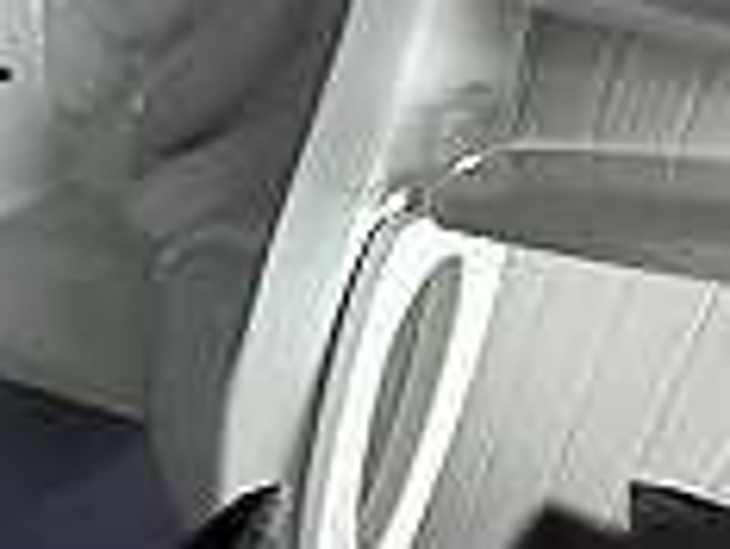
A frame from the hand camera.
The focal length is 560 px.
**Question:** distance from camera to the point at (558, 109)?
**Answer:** 62.4 cm

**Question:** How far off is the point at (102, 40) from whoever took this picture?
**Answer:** 56.3 cm

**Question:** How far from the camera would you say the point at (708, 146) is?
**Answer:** 55.6 cm

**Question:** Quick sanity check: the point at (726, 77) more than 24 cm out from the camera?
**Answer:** Yes

